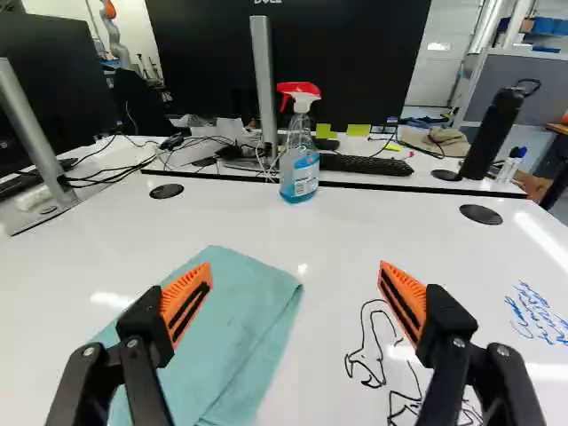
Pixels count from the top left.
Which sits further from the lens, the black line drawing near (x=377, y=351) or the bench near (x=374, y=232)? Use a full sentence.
Between the bench near (x=374, y=232) and the black line drawing near (x=377, y=351), the greater distance from the camera belongs to the bench.

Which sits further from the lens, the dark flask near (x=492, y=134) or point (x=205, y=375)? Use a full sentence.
Between point (x=205, y=375) and the dark flask near (x=492, y=134), the greater distance from the camera belongs to the dark flask near (x=492, y=134).

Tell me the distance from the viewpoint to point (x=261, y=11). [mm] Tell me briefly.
Along the camera's viewing axis, point (x=261, y=11) is 452 millimeters out.

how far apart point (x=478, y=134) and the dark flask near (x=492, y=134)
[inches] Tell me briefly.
Straight-line distance, point (x=478, y=134) to the dark flask near (x=492, y=134): 1.3 inches.

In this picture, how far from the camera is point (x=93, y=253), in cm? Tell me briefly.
Along the camera's viewing axis, point (x=93, y=253) is 40.1 centimeters out.

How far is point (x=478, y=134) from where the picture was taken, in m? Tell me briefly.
The z-distance from the camera to point (x=478, y=134) is 0.612 meters.

